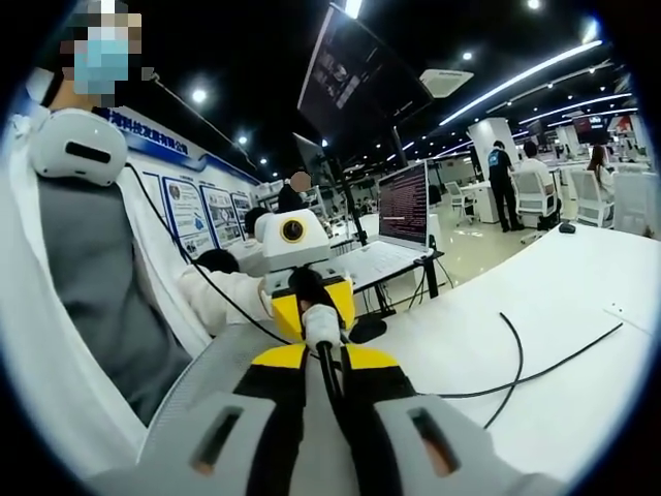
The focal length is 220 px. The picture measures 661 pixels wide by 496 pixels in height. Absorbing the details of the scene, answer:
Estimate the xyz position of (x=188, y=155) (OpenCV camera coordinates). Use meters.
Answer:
(-1.832, -1.209, 2.190)

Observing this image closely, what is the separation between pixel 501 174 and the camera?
2.318 metres

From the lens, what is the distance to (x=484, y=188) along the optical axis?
9.982 feet

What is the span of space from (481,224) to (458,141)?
9.015ft

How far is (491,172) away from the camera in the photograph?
247.4cm

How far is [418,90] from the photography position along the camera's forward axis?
349 mm

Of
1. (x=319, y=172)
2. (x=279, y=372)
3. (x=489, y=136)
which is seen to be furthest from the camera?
(x=489, y=136)

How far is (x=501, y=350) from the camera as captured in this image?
0.288 metres

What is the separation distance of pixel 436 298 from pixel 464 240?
10.215 feet

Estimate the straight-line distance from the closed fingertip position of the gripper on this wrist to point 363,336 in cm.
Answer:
43.5

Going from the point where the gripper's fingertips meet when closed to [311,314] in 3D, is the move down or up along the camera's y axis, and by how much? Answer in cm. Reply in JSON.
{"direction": "up", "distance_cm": 2.1}

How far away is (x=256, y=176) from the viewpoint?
14.672ft

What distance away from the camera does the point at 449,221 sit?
14.163 feet

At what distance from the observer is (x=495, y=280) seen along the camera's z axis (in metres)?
0.519

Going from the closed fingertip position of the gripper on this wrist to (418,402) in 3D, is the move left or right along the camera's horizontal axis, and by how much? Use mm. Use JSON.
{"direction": "right", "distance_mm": 26}

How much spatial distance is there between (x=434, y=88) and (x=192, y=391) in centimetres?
382.5

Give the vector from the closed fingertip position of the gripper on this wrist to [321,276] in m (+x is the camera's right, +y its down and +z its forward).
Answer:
(-0.012, -0.036, 0.083)

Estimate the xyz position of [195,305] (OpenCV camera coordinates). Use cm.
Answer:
(-20.8, 8.7, 28.3)

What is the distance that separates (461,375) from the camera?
0.950ft

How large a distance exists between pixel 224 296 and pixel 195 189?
2.537 metres

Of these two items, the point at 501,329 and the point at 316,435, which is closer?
the point at 316,435

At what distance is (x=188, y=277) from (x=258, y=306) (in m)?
0.134

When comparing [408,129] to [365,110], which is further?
[408,129]

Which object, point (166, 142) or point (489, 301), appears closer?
point (489, 301)

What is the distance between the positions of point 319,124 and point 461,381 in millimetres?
966

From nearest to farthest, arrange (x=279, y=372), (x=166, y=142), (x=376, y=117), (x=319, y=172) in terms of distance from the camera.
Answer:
(x=279, y=372)
(x=376, y=117)
(x=319, y=172)
(x=166, y=142)

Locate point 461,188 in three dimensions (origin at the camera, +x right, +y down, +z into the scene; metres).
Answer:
(2.698, -1.249, 3.792)
